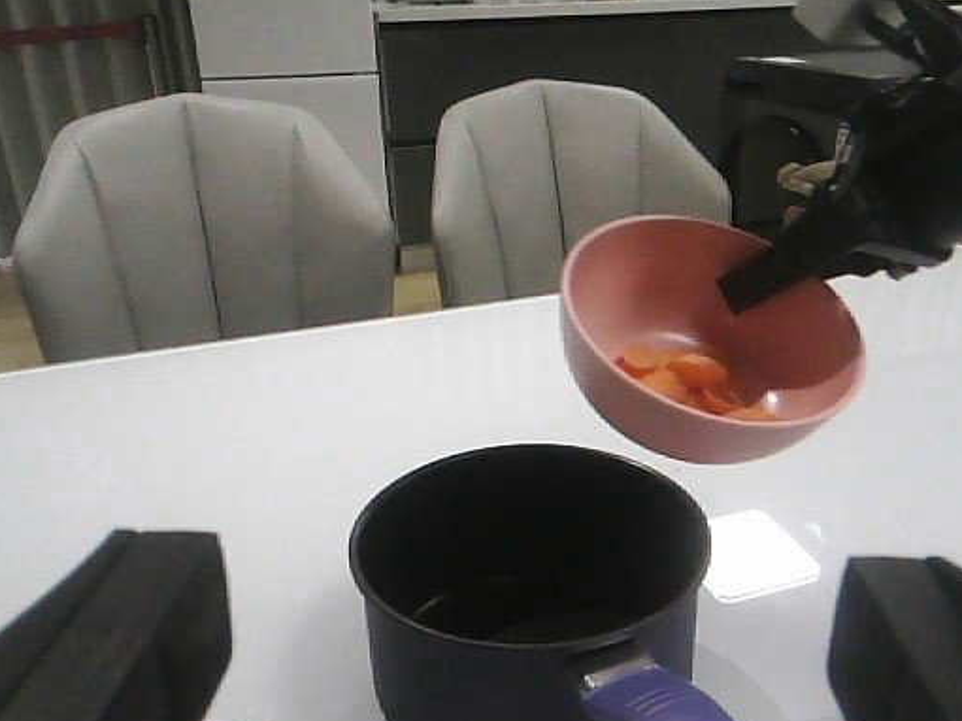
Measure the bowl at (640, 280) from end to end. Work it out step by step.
Actual size ≈ 12.7 cm
Edge pixels: (564, 339), (861, 339)
Size in pixels = 861 − 564 = 297 px
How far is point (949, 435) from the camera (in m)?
0.701
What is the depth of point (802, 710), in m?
0.447
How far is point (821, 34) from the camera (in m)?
0.357
